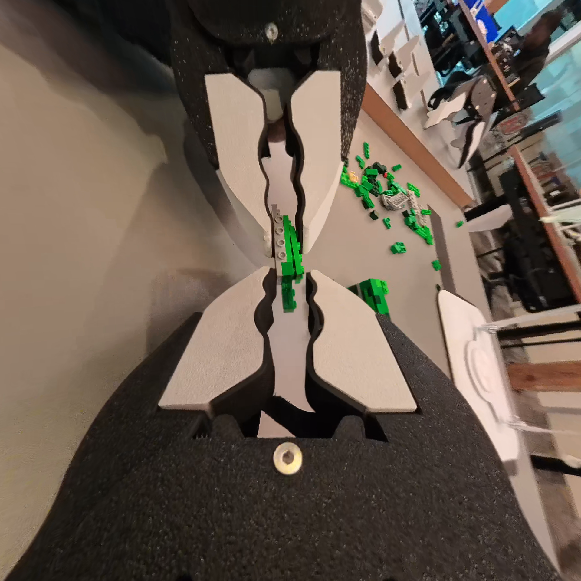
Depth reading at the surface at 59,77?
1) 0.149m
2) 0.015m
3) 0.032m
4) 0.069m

1)

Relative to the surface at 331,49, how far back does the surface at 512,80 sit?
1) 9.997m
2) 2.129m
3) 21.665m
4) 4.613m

2)

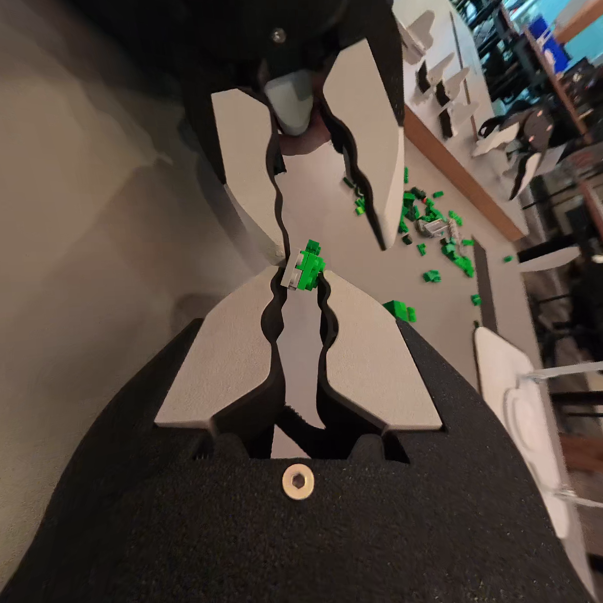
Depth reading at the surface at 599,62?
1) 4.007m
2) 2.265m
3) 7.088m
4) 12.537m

1)

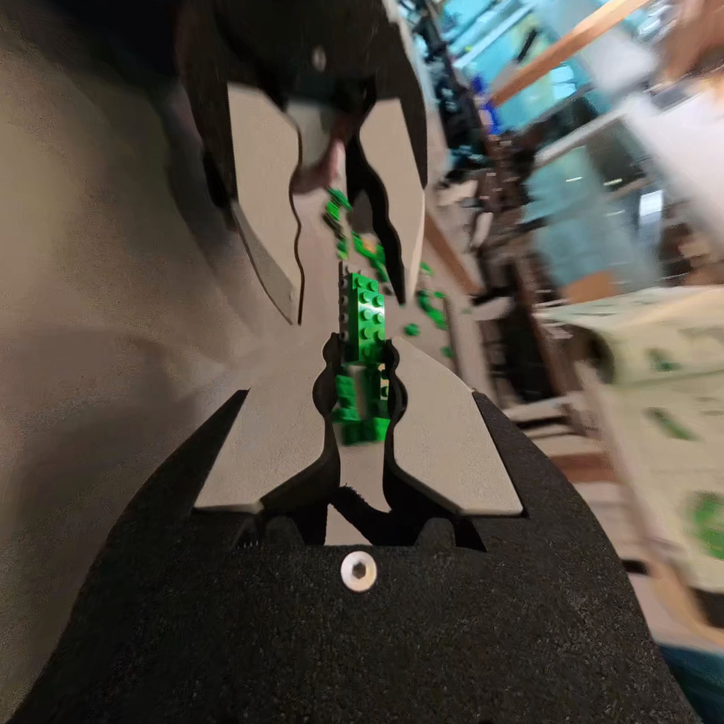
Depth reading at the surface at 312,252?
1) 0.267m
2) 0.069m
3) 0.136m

1)

